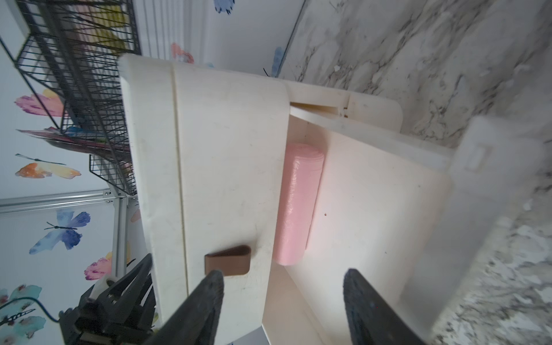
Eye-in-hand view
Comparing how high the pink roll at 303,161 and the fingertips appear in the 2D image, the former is higher.
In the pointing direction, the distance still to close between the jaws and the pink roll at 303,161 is 112 millimetres.
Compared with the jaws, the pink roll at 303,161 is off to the right.
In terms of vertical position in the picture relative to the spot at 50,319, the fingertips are further up.
